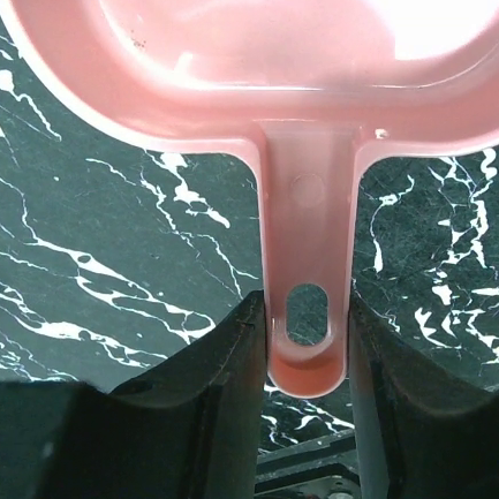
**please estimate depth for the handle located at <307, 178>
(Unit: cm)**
11.9 centimetres.

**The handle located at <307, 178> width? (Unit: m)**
0.025 metres.

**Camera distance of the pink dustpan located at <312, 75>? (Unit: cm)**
13.4 centimetres.

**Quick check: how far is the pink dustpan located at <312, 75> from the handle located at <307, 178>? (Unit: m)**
0.036 metres.

